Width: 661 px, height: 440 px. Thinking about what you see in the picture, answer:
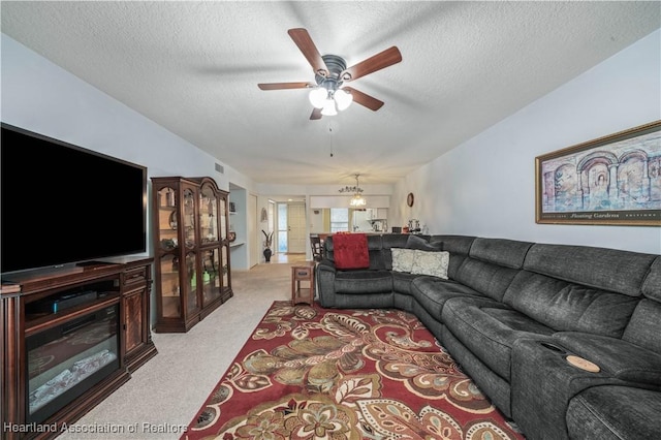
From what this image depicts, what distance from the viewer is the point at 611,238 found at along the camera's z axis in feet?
6.17

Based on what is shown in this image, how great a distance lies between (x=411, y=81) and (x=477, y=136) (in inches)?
77.3

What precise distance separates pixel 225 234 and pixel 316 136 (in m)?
2.22

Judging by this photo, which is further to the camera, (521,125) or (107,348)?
(521,125)

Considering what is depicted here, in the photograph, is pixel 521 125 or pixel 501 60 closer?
pixel 501 60

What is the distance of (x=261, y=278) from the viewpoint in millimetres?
5430

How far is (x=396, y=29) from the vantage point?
153cm

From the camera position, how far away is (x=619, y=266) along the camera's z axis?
156cm

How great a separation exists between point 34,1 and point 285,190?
20.3 feet

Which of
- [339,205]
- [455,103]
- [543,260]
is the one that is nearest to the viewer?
[543,260]

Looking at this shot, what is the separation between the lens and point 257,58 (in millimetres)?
1775

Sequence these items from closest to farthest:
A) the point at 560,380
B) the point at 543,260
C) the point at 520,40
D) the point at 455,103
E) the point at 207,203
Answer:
the point at 560,380 < the point at 520,40 < the point at 543,260 < the point at 455,103 < the point at 207,203

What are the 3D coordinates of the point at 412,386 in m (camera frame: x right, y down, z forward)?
(0.60, 1.22, 1.81)

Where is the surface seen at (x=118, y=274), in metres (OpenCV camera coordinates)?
(-1.64, 0.42, 1.91)

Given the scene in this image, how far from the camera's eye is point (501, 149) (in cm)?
303

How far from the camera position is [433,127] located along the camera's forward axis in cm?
316

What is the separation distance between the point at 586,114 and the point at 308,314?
11.1ft

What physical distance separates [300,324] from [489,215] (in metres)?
2.79

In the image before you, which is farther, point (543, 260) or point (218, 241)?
point (218, 241)

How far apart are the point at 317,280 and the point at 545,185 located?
278 cm

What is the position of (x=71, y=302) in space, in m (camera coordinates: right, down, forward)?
(-1.65, 0.52, 1.58)

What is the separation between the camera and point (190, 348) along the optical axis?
95.0 inches

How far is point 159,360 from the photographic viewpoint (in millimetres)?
2195
